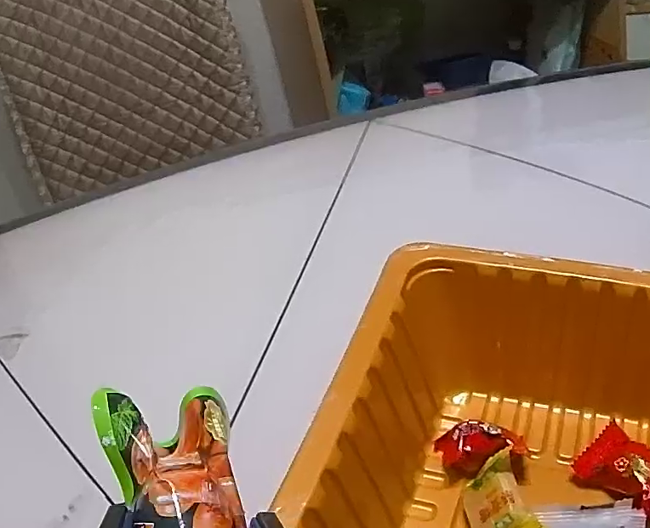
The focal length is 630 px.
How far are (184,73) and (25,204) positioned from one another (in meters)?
0.572

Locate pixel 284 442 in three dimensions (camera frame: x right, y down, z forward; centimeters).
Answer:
(-1.8, 8.5, 29.5)

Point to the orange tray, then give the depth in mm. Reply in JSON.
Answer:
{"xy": [575, 329], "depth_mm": 267}

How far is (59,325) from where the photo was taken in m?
0.401

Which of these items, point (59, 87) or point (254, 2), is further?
point (254, 2)

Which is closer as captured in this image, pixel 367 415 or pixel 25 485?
pixel 367 415

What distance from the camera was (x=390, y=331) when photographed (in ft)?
0.833

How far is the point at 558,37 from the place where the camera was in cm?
116.3

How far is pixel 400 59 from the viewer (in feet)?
4.396

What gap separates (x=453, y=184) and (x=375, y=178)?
0.060 metres

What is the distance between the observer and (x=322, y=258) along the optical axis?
41.1 cm

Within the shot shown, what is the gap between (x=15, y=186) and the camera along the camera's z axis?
1334 mm

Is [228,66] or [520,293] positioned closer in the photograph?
[520,293]

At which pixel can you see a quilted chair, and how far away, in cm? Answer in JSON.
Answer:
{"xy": [116, 48], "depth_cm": 102.0}

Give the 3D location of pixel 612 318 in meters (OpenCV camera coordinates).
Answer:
(0.126, 0.019, 0.257)

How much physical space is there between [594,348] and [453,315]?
6.7 cm

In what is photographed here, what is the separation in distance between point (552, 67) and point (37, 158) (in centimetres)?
99.8

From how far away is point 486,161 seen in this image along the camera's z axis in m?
0.485

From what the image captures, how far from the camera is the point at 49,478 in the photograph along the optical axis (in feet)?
0.964
